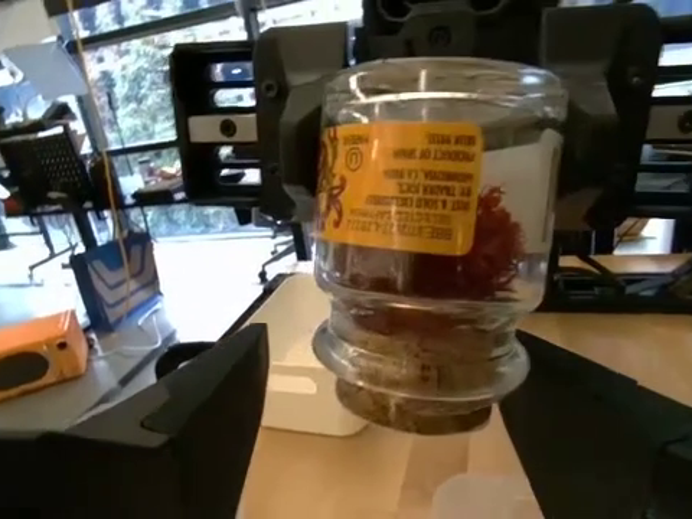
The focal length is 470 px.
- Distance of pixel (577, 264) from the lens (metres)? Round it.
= 0.65
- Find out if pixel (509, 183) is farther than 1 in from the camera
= yes
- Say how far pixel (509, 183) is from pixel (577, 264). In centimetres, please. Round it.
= 65
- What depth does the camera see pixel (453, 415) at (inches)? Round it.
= 3
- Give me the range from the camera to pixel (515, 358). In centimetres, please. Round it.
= 8
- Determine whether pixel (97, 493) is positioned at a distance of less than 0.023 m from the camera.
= no
